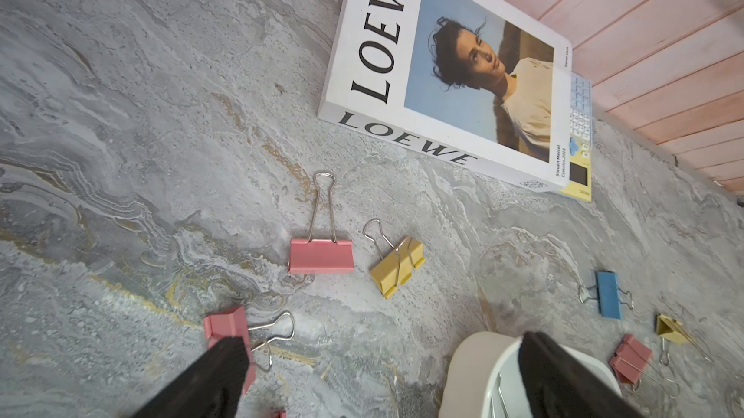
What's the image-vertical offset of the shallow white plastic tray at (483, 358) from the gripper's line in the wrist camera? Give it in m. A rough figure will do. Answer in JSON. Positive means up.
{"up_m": -0.13}

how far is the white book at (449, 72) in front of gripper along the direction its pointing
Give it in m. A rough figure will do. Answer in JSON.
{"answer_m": 0.22}

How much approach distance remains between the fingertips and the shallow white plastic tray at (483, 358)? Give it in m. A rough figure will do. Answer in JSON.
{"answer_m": 0.08}

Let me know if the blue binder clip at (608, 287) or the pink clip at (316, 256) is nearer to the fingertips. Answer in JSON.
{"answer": "pink clip"}

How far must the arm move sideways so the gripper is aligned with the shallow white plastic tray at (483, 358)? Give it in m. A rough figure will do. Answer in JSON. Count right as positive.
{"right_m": 0.08}

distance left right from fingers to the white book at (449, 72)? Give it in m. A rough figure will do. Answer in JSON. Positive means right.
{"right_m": 0.06}

